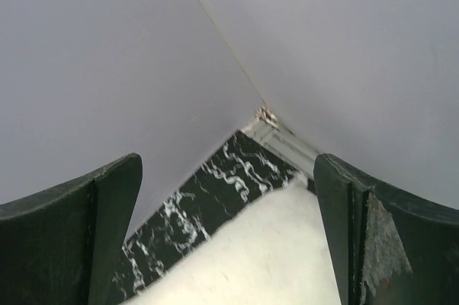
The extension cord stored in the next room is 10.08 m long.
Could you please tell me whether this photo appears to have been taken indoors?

Yes, it does.

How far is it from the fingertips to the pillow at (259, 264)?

~8.9 in

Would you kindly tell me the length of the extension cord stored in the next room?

10.08 m

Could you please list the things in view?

A soft-looking white object, a black and white surface, pale grey walls and two dark gripper fingers.

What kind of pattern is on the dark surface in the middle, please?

White, marble-like veins

